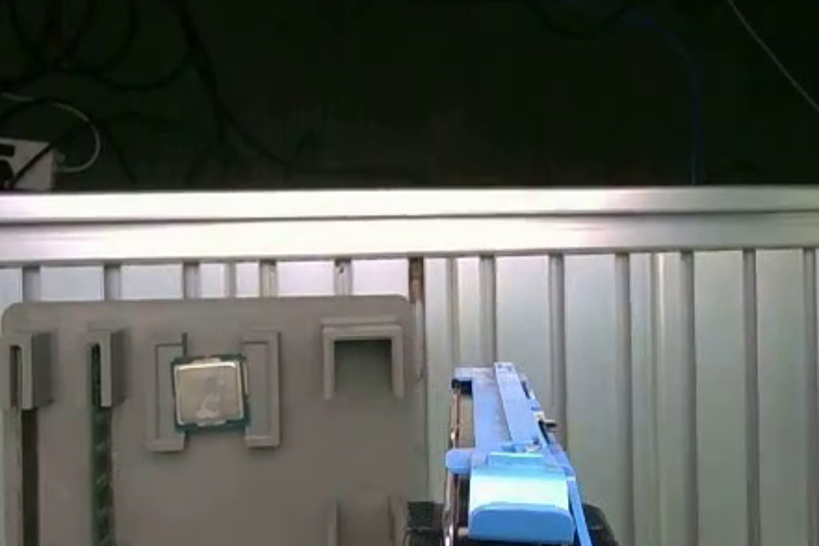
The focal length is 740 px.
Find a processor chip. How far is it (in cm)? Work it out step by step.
Position in the image: (208, 383)
Edges: (175, 395), (246, 391)
Size in the image = √((246 - 175)² + (395 - 391)²) = 71 px
Physical size ≈ 3.5 cm
Distance = focal length · physical size / size in the image = 740 · 3.5 / 71 = 36.5 cm
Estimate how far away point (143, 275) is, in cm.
38.4
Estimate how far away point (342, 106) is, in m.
1.228
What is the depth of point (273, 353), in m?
0.378
